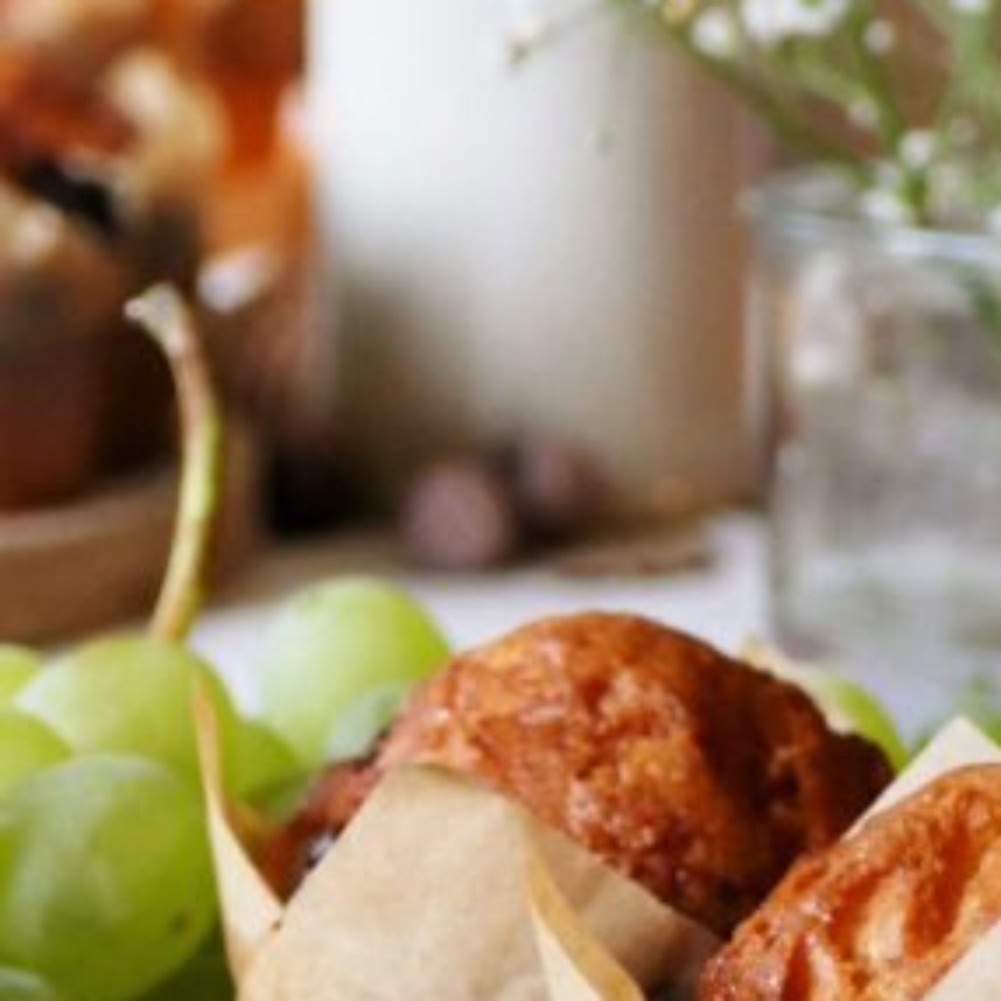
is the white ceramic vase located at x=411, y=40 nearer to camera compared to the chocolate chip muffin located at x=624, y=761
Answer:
No
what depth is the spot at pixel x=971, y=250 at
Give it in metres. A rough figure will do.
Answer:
I'd estimate 1.18 m.
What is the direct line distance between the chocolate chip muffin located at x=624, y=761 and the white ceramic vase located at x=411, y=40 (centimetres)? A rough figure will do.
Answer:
Roughly 64 cm in a straight line.
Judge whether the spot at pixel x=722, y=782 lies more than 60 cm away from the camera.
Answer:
Yes
